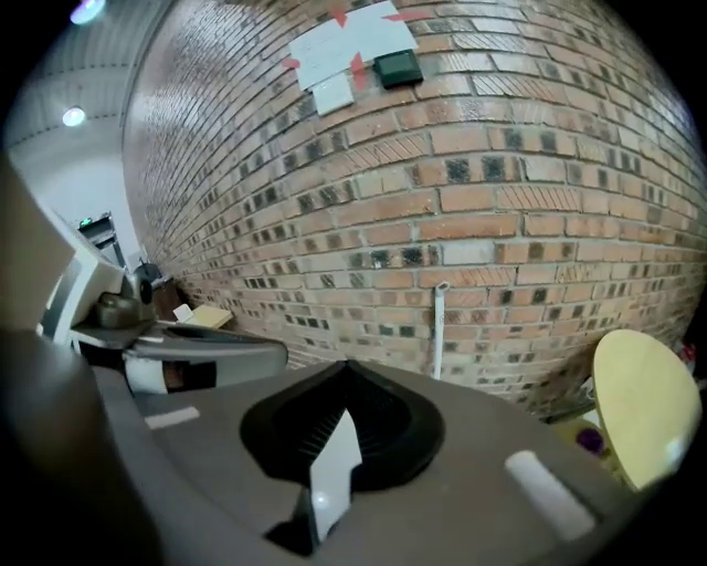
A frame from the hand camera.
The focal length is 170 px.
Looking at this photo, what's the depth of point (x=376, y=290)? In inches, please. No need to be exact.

About 18 in

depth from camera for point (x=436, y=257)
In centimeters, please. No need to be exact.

About 36 cm

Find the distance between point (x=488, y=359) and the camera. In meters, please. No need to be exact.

About 0.42 m

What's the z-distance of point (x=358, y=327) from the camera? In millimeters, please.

About 553 mm

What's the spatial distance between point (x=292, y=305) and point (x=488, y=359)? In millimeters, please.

About 726 mm

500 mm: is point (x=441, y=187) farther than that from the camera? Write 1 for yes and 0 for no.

0

